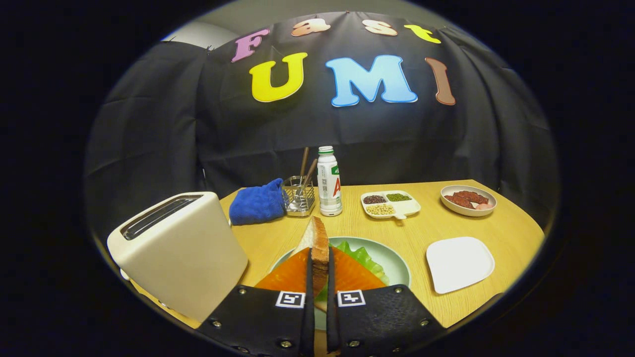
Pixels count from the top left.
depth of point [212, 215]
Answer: 17.9 centimeters
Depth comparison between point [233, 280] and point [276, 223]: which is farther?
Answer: Point [276, 223]
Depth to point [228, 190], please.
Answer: 86.0 centimeters
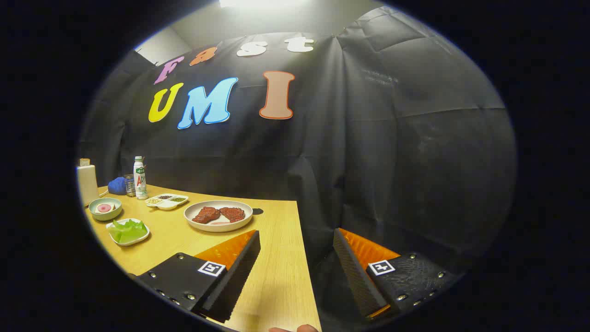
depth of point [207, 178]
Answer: 56.1 centimeters
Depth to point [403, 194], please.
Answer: 46.4 centimeters
